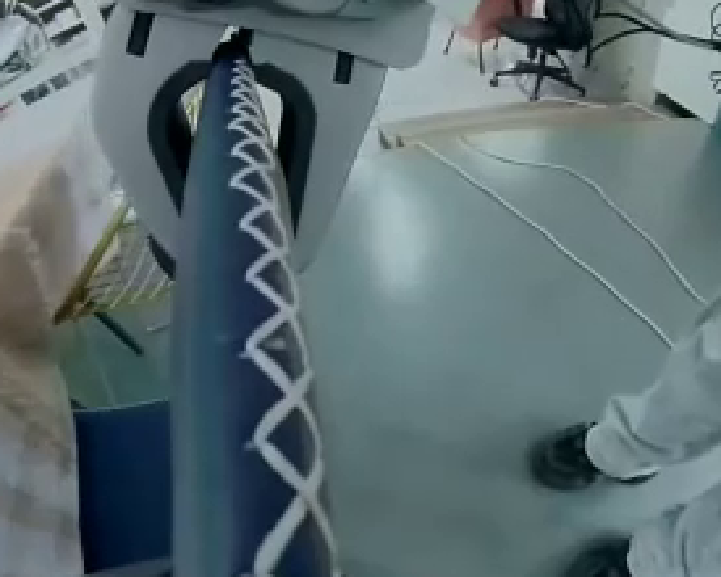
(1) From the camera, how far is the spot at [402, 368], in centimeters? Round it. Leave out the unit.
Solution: 104
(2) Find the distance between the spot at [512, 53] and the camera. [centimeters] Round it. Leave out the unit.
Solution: 333
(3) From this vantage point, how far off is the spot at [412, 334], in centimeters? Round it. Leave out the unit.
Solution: 111
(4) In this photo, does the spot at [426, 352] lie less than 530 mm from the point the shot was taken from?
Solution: no
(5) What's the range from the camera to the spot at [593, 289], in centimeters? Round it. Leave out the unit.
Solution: 121
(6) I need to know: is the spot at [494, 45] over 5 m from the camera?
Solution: no
